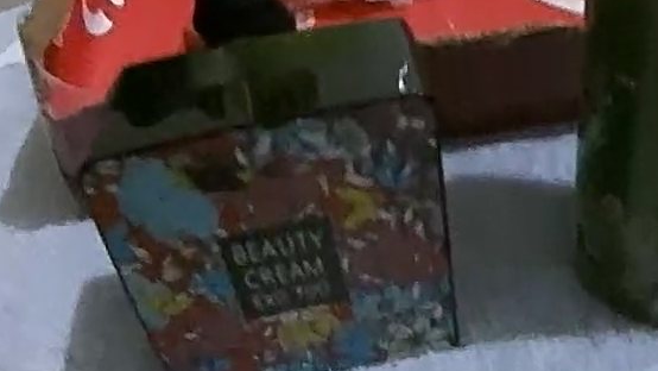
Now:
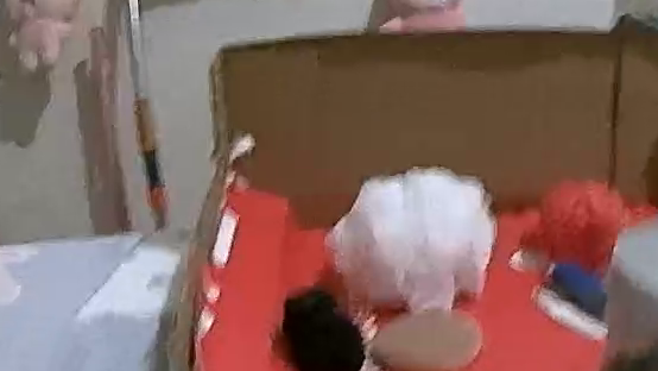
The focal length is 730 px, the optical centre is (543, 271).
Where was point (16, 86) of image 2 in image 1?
out of view
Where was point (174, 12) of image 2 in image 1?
out of view
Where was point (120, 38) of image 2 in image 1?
out of view
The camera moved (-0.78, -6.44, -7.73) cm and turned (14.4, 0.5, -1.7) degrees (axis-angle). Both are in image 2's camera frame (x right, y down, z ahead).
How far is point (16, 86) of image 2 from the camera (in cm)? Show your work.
Match in image 1: out of view, so can't triangulate
Depth ~ 114.4 cm
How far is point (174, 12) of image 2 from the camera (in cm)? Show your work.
Match in image 1: out of view, so can't triangulate
Depth ~ 121.1 cm
